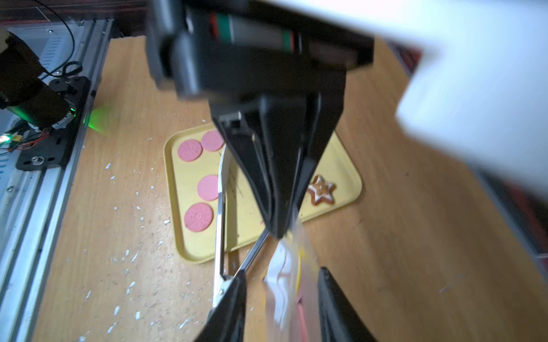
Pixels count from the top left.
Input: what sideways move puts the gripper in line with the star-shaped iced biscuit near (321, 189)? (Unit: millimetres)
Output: Roughly 71 mm right.
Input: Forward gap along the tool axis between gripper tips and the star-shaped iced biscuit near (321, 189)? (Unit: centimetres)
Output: About 21 cm.
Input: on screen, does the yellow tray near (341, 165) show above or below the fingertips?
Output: The yellow tray near (341, 165) appears above the fingertips in the picture.
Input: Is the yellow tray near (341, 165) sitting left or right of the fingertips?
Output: Right.
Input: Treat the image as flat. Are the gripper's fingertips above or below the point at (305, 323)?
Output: In the image, the gripper's fingertips are above the point at (305, 323).
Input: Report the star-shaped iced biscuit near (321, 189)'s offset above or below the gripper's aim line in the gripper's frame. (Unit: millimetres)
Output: It's 82 mm down.
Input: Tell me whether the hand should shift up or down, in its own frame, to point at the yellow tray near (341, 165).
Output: It's down in the gripper's frame.
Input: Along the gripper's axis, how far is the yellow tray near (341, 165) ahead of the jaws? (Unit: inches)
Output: About 10 in, forward only.
